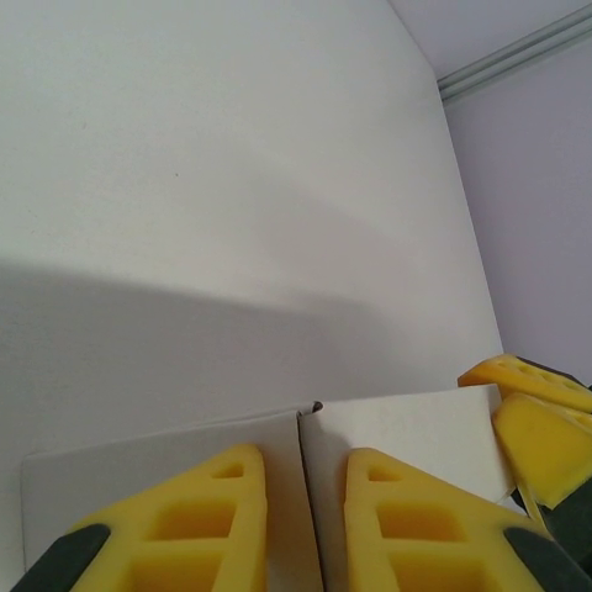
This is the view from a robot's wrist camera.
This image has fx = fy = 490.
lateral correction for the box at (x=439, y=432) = Right.
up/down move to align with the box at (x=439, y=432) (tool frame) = Down: 0.020 m.
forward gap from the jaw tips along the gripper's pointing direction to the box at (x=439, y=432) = 0.035 m.
